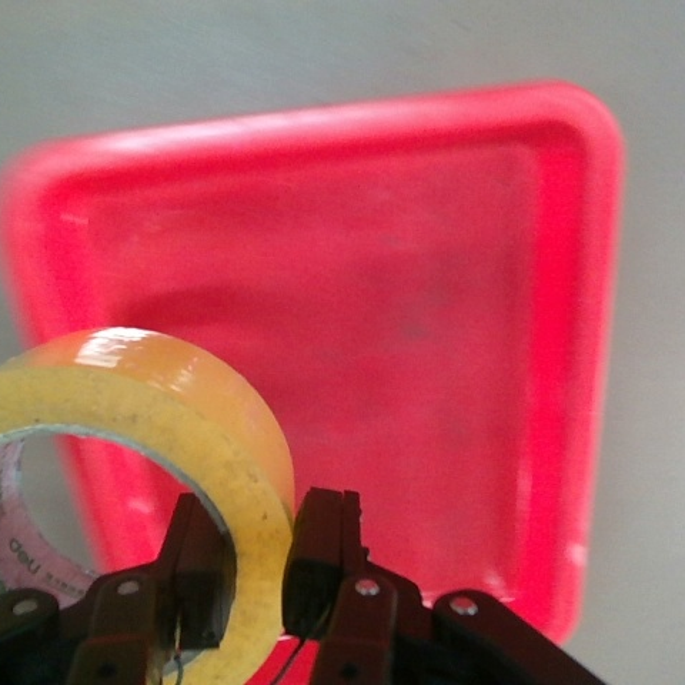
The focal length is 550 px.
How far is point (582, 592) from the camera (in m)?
0.363
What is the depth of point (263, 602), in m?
0.132
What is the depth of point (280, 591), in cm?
13.1
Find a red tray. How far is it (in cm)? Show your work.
Position in the image: (394, 263)
Edge pixels: (18, 318), (603, 365)
Size in the image = sqrt((603 - 18)**2 + (365 - 318)**2) = 587 px
Actual size ~ 27.5 cm
Depth = focal length * actual size / size in the image = 550 * 27.5 / 587 = 25.8 cm
